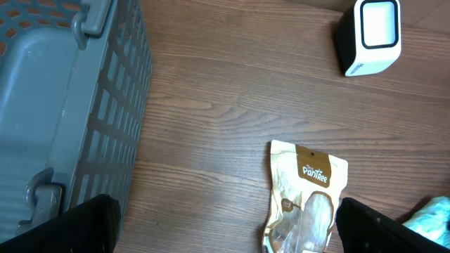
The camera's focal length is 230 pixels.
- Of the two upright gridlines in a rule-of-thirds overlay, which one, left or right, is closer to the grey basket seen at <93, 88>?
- left
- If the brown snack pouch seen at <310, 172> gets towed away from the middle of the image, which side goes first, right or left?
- right
